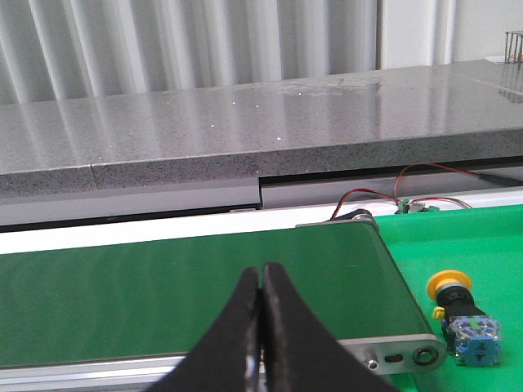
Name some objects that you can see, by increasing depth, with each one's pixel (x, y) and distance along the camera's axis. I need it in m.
1. green board: [157, 297]; 0.316 m
2. green board: [485, 244]; 0.450 m

